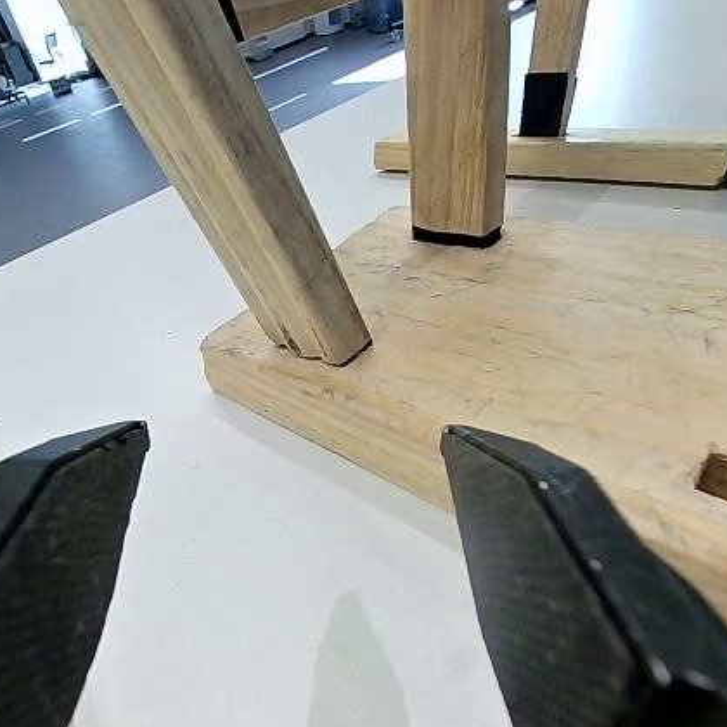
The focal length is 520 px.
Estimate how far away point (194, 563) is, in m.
0.163
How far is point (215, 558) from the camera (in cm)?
16.3
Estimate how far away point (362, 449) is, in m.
0.170
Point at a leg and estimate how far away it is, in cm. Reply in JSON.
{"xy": [457, 64], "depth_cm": 19.6}
